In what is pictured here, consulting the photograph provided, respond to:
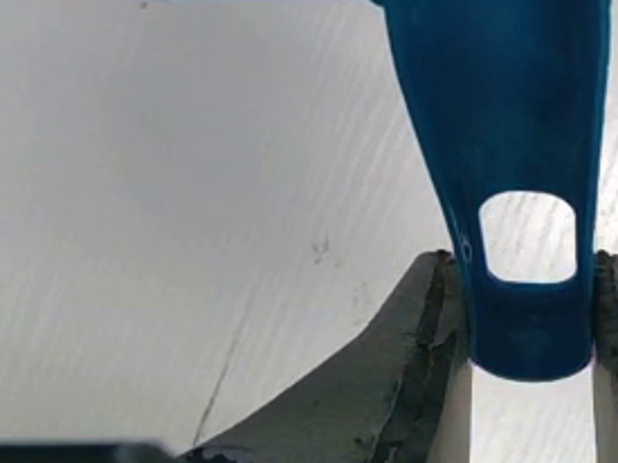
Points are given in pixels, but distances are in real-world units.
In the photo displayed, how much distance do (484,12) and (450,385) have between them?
0.05 metres

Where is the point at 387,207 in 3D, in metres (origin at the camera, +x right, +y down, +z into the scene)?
(0.024, -0.007, 0.294)

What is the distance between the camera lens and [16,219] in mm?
302

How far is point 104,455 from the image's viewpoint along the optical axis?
39 millimetres

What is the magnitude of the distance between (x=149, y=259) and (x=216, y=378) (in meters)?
0.04

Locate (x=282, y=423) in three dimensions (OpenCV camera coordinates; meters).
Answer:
(-0.002, 0.016, 0.087)

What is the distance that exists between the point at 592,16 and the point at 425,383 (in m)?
0.04

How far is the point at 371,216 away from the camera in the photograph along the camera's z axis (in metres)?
0.29

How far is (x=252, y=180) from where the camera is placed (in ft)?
0.97

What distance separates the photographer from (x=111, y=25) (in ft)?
0.95

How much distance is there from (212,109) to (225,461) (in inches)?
8.69

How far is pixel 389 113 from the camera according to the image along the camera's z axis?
0.29m

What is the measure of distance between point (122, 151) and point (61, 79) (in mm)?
26

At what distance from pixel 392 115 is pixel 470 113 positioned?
20.1 centimetres

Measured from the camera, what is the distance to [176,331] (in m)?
0.30

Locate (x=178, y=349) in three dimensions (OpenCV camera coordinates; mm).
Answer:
(-36, 34, 305)

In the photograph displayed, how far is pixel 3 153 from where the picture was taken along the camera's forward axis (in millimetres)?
299

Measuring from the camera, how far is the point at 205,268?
301 mm
